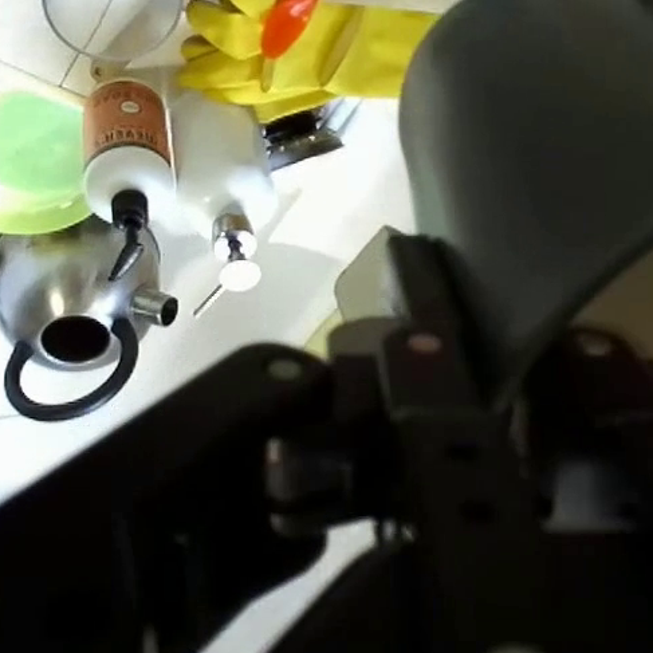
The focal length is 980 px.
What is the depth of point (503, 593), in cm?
7.6
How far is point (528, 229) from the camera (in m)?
0.144
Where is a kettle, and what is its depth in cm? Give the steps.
Pixel: (79, 306)
Opposite edges: (5, 334), (171, 297)
Apparent span = √((171 − 5)² + (334 − 297)²) = 170 px
True span ≈ 18.1 cm
Depth = focal length × true span / apparent span = 980 × 18.1 / 170 = 104.3 cm
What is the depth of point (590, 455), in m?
0.110
